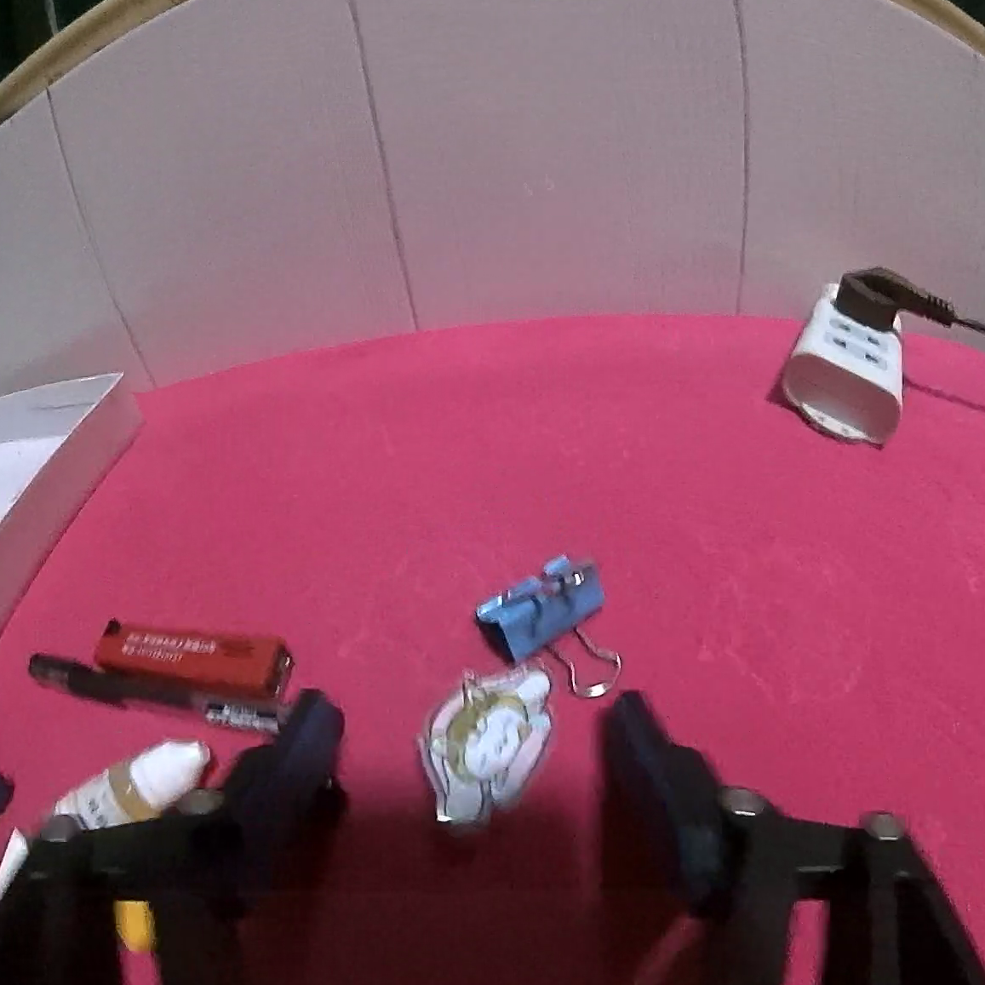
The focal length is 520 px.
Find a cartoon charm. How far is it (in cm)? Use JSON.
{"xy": [483, 742], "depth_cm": 10.9}
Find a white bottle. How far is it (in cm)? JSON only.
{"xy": [151, 781], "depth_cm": 11.0}
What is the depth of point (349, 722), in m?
0.133
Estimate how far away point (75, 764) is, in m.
0.129
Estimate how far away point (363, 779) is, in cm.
12.1
